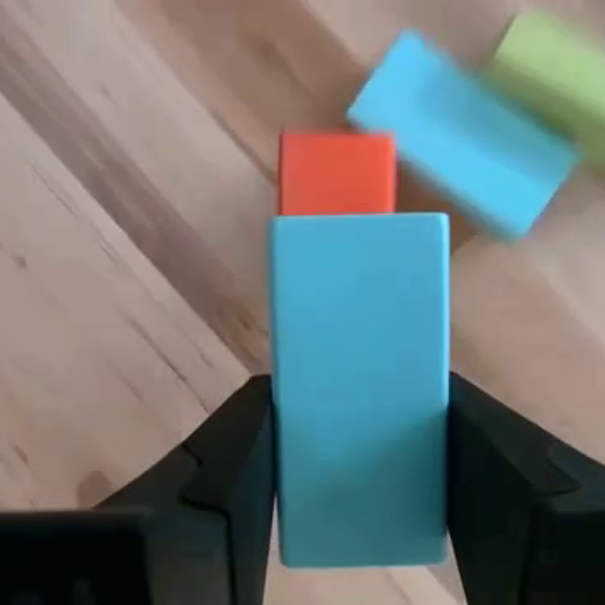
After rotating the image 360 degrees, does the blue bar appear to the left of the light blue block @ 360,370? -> No.
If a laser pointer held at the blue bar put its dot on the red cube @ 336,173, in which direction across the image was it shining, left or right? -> Left.
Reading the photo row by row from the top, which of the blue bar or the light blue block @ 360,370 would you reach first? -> The blue bar.
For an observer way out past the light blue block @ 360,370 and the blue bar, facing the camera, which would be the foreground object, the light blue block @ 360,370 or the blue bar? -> The blue bar.
